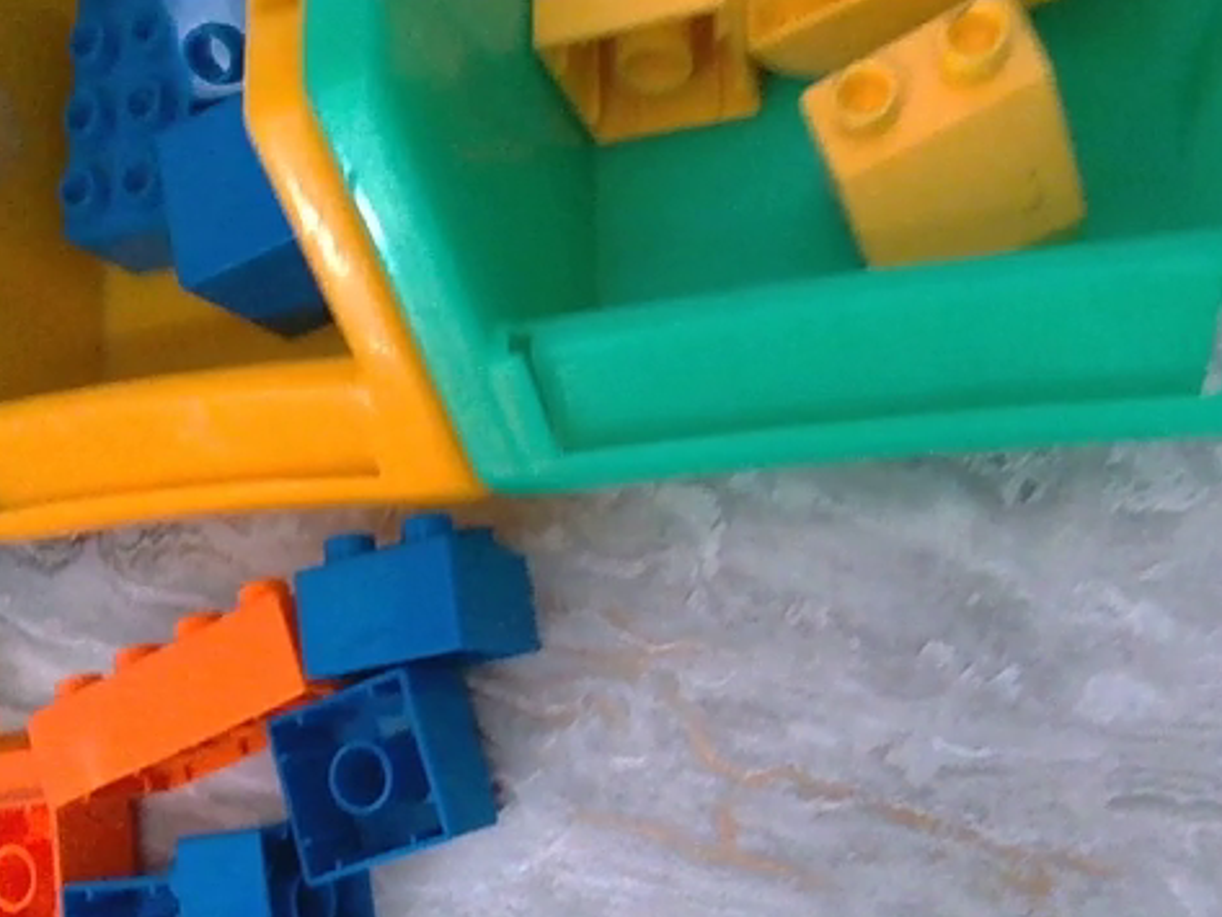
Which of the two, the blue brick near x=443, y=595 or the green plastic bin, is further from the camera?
The blue brick.
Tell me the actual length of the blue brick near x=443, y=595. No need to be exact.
41mm.
